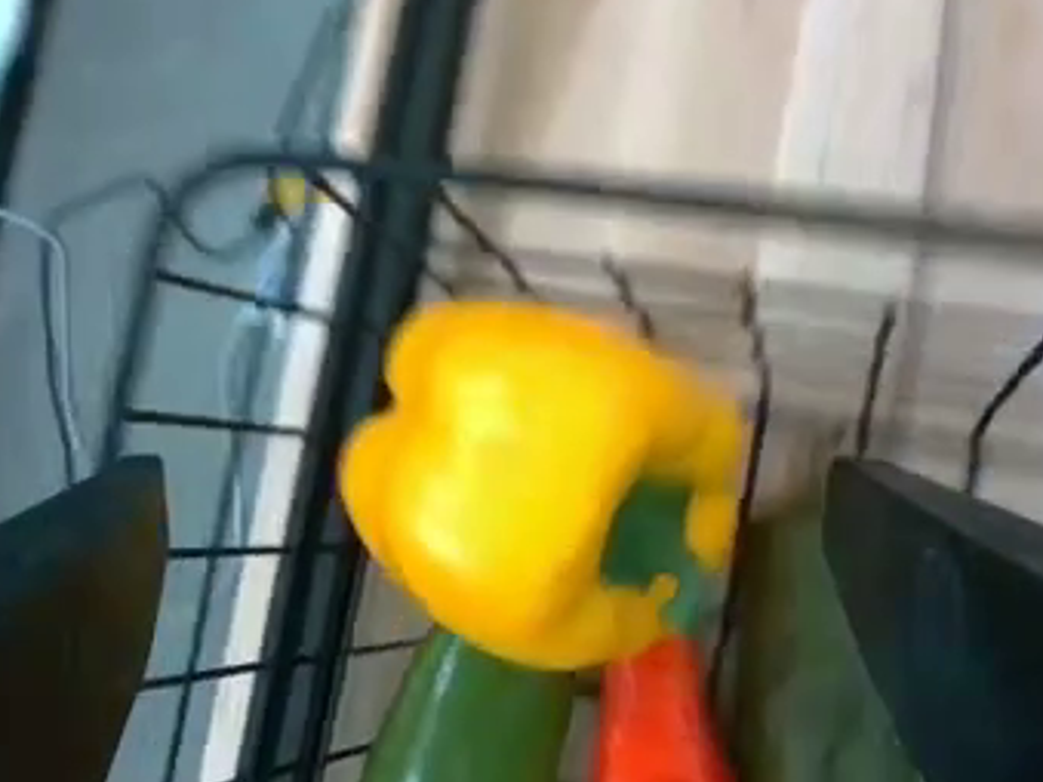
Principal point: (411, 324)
> Where would the yellow pepper be in the camera's coordinate system (x right, y down, z forward)? Give x, y, z in cm.
(2.7, 1.8, 19.5)
